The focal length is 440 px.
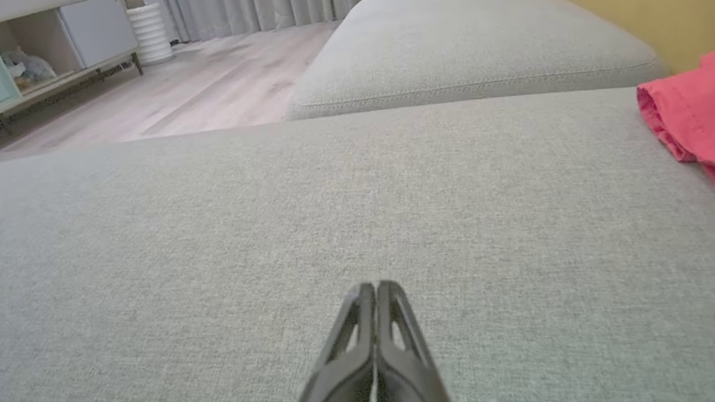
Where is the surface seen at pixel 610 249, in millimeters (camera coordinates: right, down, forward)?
(117, 22, 195)

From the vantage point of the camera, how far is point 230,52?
3.181 m

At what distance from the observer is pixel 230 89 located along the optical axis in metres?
2.239

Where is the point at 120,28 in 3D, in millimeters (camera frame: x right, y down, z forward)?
(-1446, -1043, 2821)

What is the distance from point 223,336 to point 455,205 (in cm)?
13.9

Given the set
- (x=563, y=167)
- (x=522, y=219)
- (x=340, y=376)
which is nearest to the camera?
(x=340, y=376)

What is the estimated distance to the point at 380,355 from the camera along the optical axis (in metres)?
0.078

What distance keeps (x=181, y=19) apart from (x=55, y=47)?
1551 mm

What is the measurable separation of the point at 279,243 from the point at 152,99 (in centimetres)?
239.9

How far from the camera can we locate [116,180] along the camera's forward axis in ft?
1.210

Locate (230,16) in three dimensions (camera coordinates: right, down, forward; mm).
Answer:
(-1036, -1499, 3801)

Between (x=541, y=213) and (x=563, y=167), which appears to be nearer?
(x=541, y=213)

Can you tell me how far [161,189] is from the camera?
1.089ft

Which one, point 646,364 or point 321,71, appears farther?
point 321,71

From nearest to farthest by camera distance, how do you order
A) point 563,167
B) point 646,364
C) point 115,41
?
point 646,364, point 563,167, point 115,41

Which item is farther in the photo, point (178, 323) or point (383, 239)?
point (383, 239)

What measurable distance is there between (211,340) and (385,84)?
50.8 cm

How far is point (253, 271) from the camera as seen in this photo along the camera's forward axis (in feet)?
0.739

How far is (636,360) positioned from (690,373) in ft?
0.056

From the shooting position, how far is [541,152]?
284 mm

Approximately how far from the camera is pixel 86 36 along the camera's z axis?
2.566m

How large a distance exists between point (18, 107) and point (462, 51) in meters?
2.794

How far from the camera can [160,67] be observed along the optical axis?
3130 millimetres
